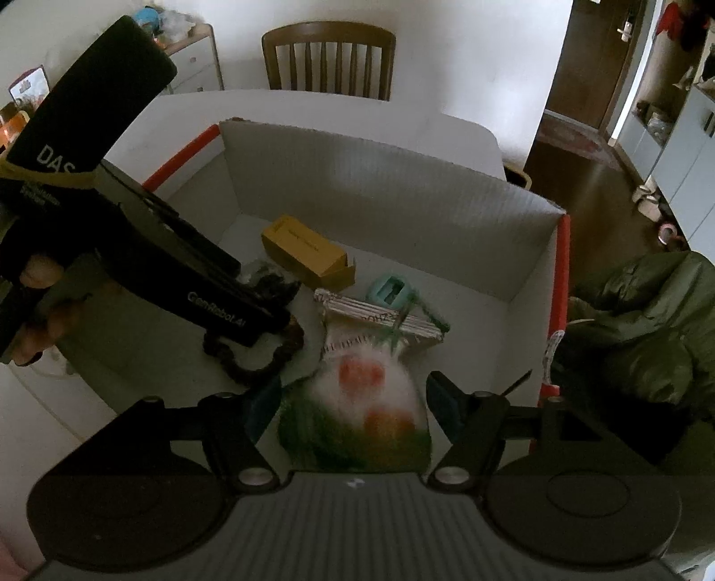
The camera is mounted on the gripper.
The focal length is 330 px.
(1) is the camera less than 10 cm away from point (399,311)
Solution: Nope
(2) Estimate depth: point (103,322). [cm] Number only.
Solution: 18.7
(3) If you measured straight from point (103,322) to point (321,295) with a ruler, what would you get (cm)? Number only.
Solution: 16.3
